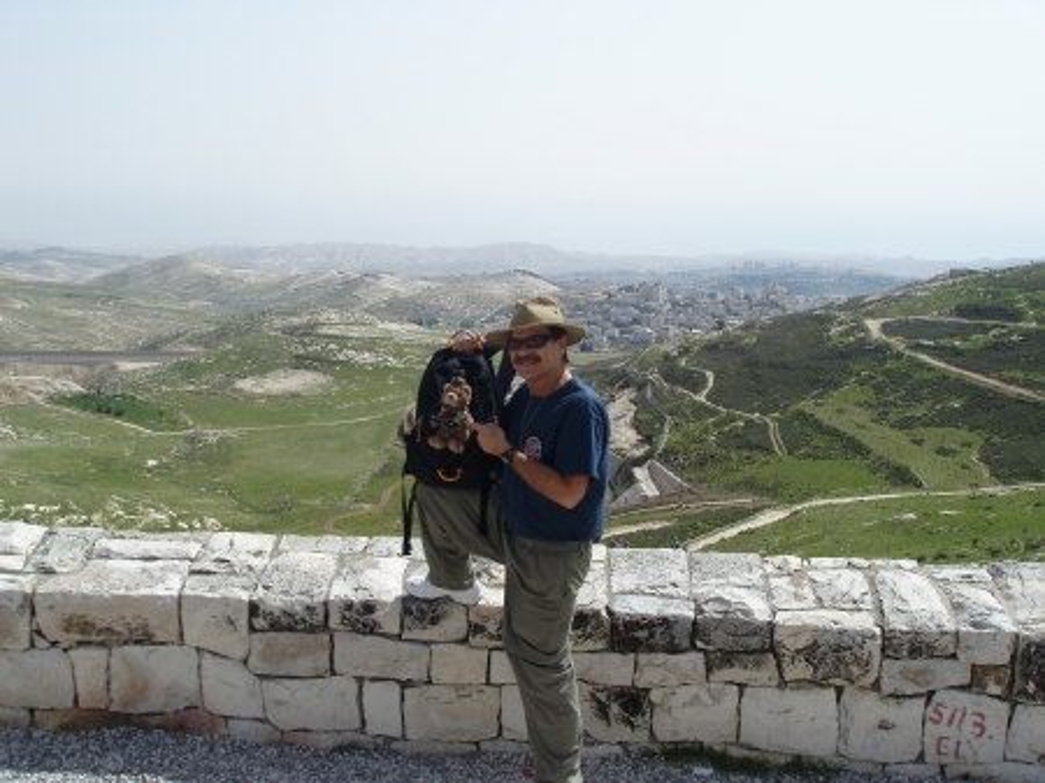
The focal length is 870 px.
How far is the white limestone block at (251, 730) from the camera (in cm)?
554.7
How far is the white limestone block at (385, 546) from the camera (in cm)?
634.6
